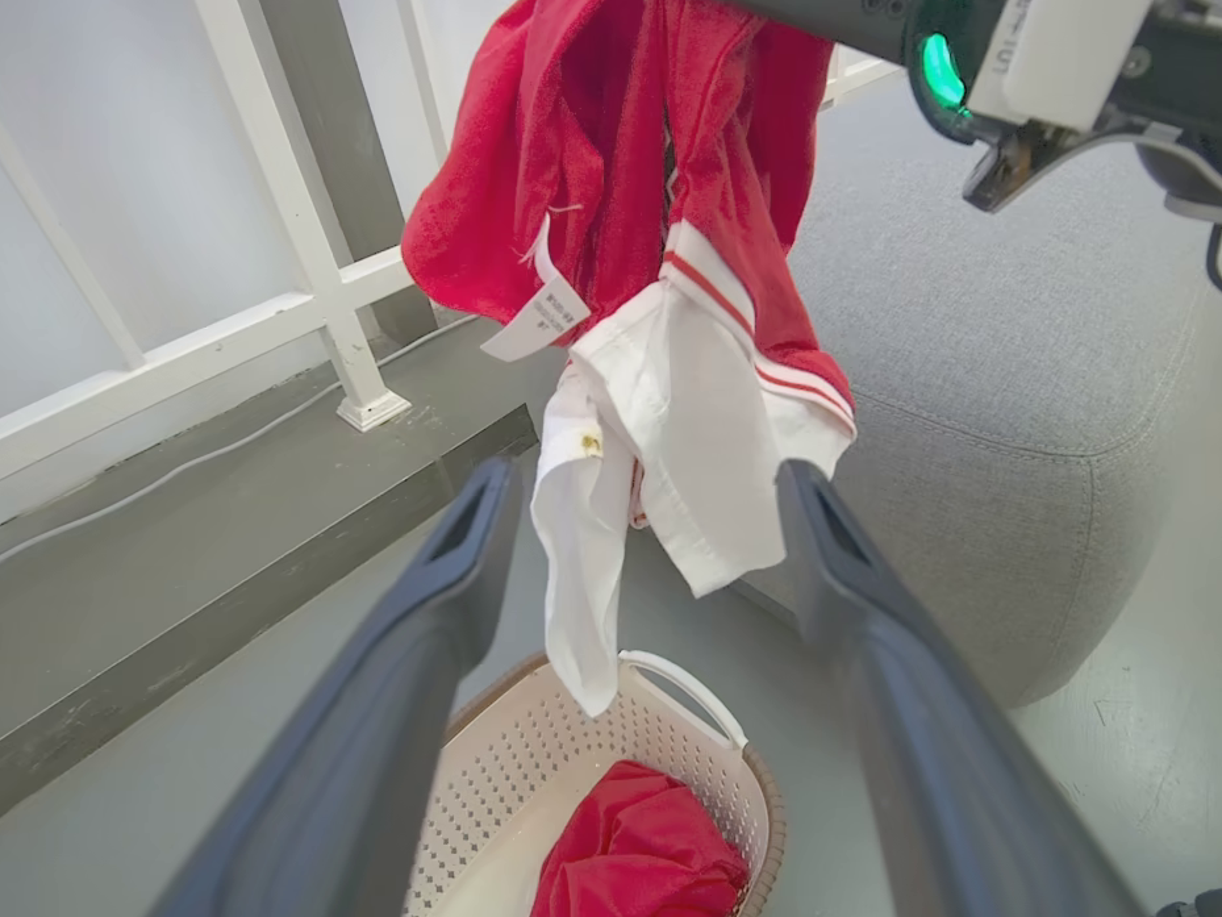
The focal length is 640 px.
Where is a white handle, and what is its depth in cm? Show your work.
Location: (664, 666)
Endpoints: (633, 651), (745, 736)
Apparent size = √((745 − 633)² + (736 − 651)²) = 141 px
True size ≈ 9.5 cm
Depth = focal length × true size / apparent size = 640 × 9.5 / 141 = 43.1 cm
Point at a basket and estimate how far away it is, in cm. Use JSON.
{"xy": [525, 755], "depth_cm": 50.9}
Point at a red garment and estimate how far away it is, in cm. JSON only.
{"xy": [642, 876], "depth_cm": 41.5}
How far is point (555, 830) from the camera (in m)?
0.517
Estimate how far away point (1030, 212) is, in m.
0.529
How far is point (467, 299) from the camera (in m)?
0.220
